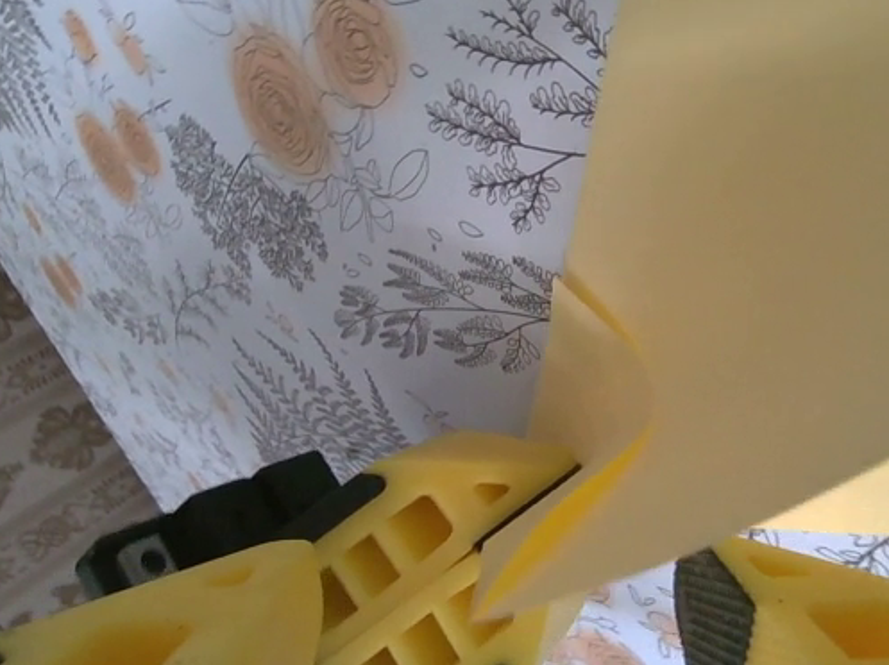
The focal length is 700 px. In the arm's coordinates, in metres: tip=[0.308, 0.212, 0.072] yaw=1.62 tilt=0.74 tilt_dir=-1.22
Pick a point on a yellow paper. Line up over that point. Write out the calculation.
Yellow paper: at (807, 197)
Where the gripper would land: (709, 347)
Error right in the picture ≈ 0.010 m
Error up in the picture ≈ 0.034 m
Picture right, in the arm's axes = (cos(yaw), sin(yaw)) = (cos(1.62), sin(1.62)) = (-0.049, 0.999)
Picture up, in the arm's axes = (-sin(yaw), cos(yaw)) = (-0.999, -0.049)
Move = error right × picture right + error up × picture up = 0.010 × (-0.049, 0.999) + 0.034 × (-0.999, -0.049) = (-0.034, 0.008) m
Goal = tip + move = (0.308, 0.212) + (-0.034, 0.008) = (0.274, 0.220) m
Length of the move = √((-0.034)² + 0.008²) = 0.035 m
Lined up to begin with (within 0.02 m)? 0.035 ≥ 0.02, so no
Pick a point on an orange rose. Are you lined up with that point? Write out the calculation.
Orange rose: at (351, 31)
Where the gripper would land: (709, 347)
Error right in the picture ≈ -0.094 m
Error up in the picture ≈ 0.042 m
Picture right, in the arm's axes = (cos(yaw), sin(yaw)) = (cos(1.62), sin(1.62)) = (-0.049, 0.999)
Picture up, in the arm's axes = (-sin(yaw), cos(yaw)) = (-0.999, -0.049)
Move = error right × picture right + error up × picture up = -0.094 × (-0.049, 0.999) + 0.042 × (-0.999, -0.049) = (-0.037, -0.096) m
Goal = tip + move = (0.308, 0.212) + (-0.037, -0.096) = (0.271, 0.116) m
Length of the move = √((-0.037)² + (-0.096)²) = 0.103 m
Lined up (within 0.02 m)? 0.103 ≥ 0.02, so no
